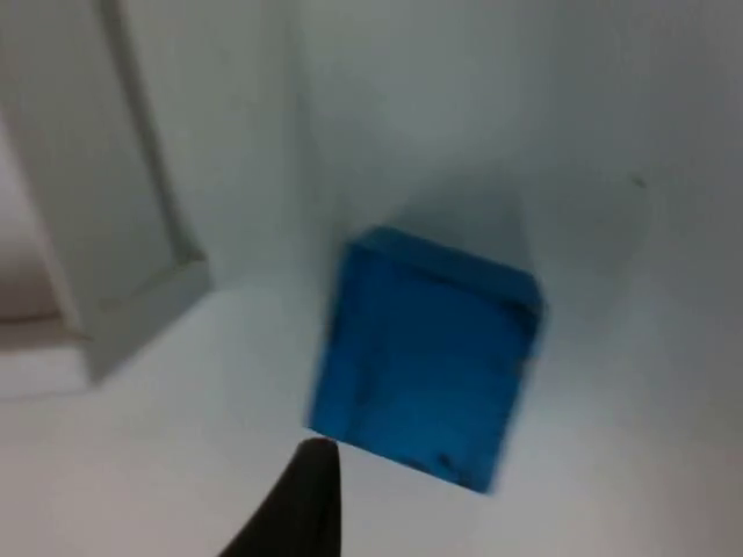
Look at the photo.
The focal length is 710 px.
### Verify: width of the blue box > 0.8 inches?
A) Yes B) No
A)

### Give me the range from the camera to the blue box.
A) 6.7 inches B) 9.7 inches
A)

